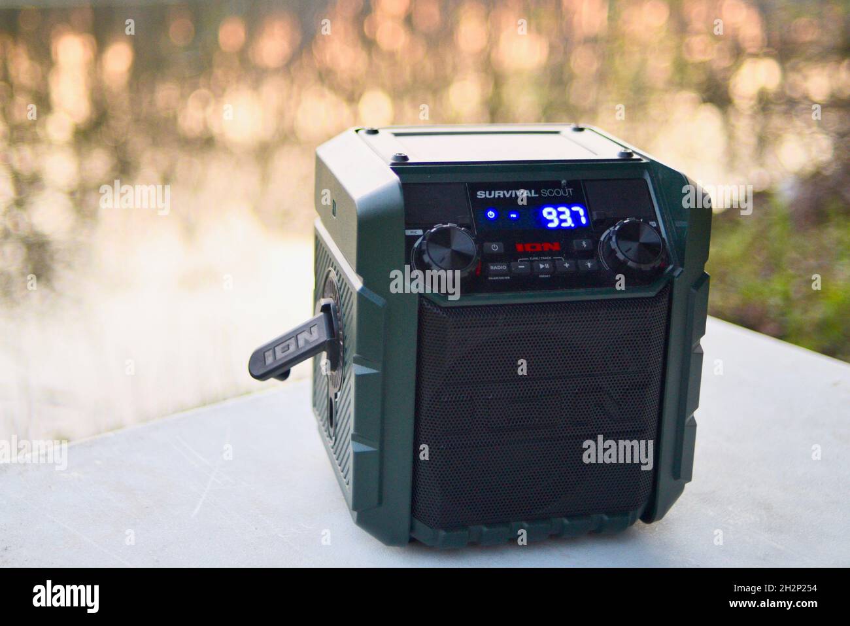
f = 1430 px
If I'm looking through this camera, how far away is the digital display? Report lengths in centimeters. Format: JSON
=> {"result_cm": 68.9}
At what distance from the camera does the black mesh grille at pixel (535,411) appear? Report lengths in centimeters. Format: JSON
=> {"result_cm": 70.0}
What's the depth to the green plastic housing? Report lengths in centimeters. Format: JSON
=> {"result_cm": 67.4}
